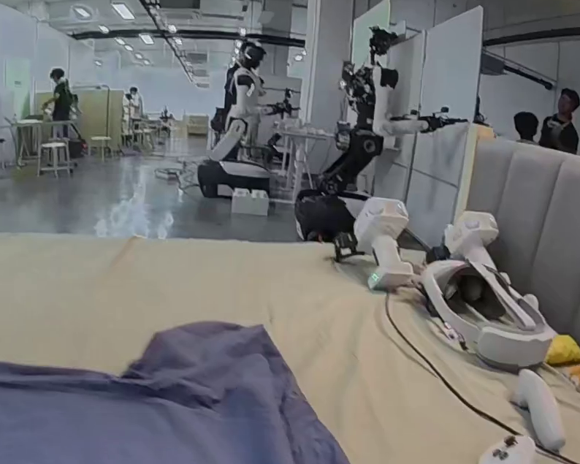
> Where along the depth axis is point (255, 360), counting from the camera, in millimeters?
About 473 mm
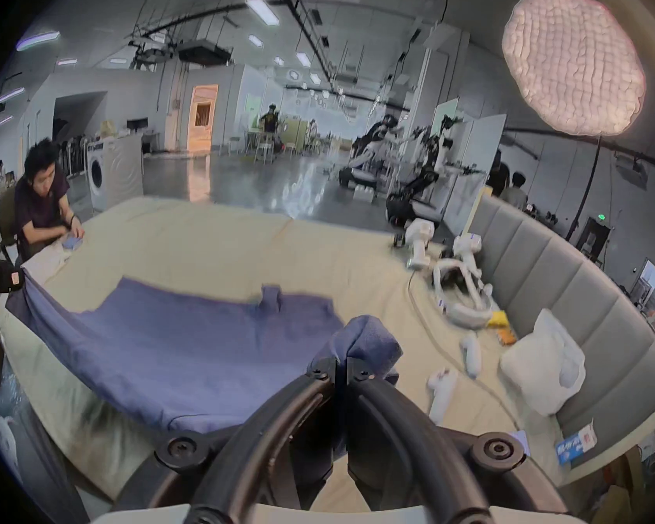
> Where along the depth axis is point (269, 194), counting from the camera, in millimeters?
About 2946 mm
